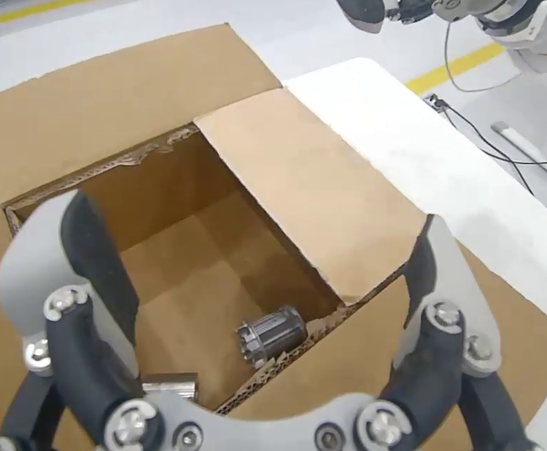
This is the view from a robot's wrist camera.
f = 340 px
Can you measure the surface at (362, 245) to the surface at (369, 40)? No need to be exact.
78 in.
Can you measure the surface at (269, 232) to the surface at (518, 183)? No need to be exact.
17 in.
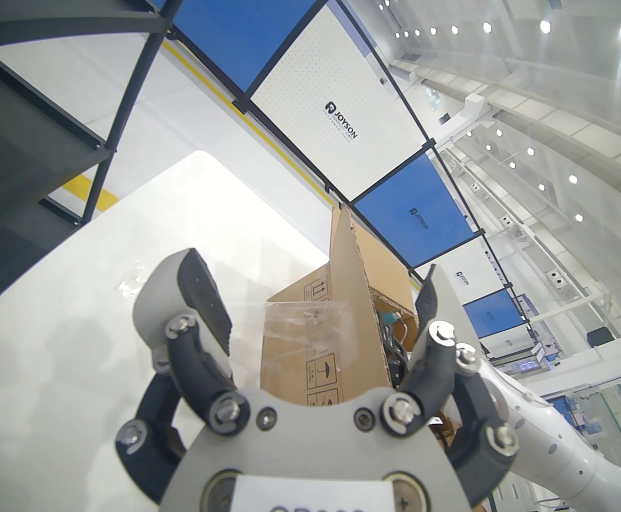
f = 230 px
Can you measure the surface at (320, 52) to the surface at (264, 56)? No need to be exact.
19 in.
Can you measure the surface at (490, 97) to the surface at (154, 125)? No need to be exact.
249 in.
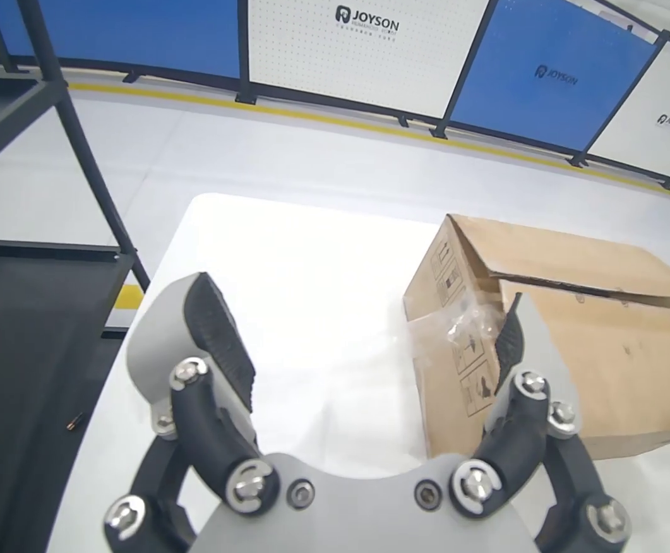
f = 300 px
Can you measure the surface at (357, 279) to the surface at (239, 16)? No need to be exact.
87 in.
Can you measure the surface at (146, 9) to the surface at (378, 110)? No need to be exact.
63 in.
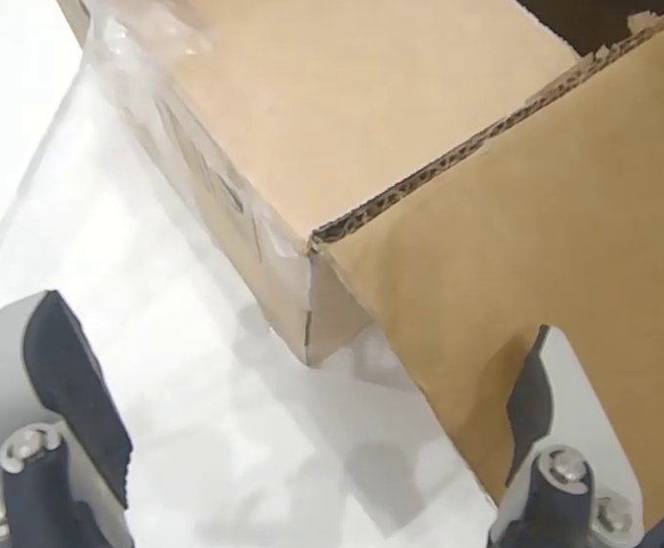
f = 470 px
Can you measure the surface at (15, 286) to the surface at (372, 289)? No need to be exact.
10 in.
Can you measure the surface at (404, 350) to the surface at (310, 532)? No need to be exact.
7 in.
